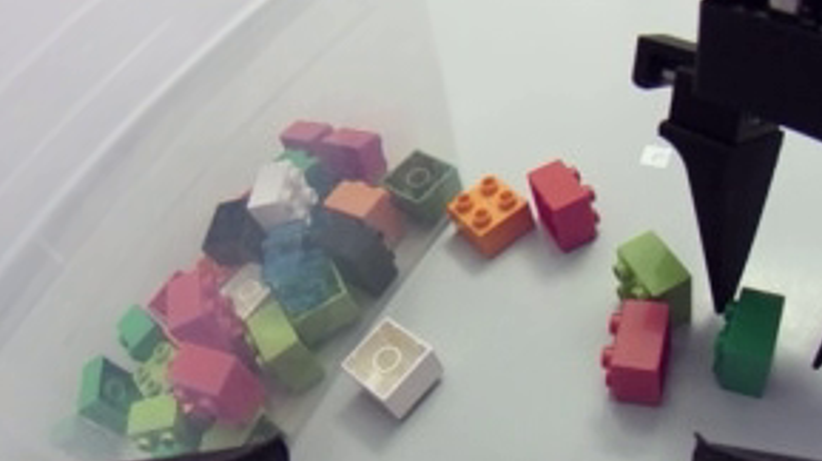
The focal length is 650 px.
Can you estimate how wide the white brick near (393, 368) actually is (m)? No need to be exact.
0.04 m
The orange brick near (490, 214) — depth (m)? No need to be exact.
0.32 m
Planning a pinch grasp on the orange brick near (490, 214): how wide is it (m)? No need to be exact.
0.04 m
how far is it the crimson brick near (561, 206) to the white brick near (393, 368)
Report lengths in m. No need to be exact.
0.11 m
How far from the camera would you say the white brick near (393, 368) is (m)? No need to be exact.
0.28 m
